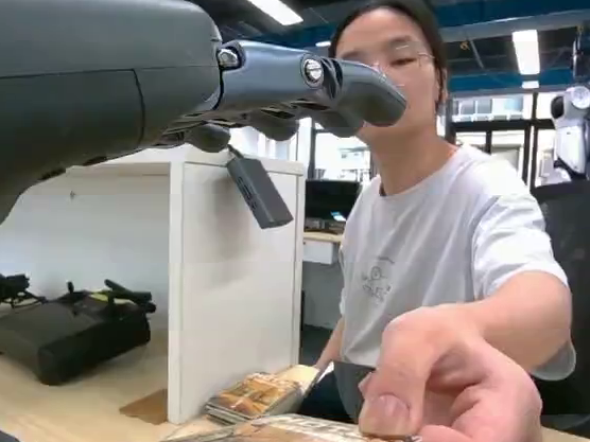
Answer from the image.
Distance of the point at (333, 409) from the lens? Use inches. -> Looks like 16.3 in.
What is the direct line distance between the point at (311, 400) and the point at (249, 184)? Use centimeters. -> Roughly 21.0 cm in a straight line.
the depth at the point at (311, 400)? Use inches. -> The point at (311, 400) sits about 16.8 in away.
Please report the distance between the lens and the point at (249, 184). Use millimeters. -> Estimated at 399 mm.
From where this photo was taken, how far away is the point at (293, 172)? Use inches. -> Somewhere near 19.2 in.
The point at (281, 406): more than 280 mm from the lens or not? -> yep
